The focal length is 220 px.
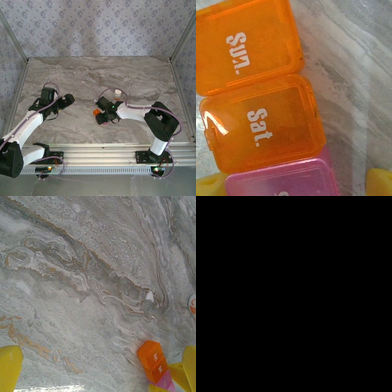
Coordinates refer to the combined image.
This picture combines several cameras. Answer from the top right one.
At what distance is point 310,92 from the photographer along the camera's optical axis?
0.07 m

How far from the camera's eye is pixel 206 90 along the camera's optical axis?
75mm

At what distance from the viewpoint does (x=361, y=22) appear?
86 millimetres

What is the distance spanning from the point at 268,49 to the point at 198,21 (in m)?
0.03

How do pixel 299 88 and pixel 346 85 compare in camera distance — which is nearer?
pixel 299 88

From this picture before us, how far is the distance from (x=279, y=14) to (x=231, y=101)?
0.03 meters

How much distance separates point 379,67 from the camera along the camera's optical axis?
3.43 inches

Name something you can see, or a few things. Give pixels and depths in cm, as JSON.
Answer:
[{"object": "containers", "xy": [260, 109], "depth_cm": 7.1}]

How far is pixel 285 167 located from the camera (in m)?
0.07

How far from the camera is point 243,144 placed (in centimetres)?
7.4

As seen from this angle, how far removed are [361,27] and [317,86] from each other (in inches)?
1.18

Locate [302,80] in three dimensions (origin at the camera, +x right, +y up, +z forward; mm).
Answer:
(3, 6, 68)

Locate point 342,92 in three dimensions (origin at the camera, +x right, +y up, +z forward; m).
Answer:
(0.020, 0.002, 0.091)

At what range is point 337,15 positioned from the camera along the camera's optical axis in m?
0.09

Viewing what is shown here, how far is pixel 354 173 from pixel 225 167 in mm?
54

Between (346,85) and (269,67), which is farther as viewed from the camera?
(346,85)

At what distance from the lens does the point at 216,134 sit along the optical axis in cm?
7.6
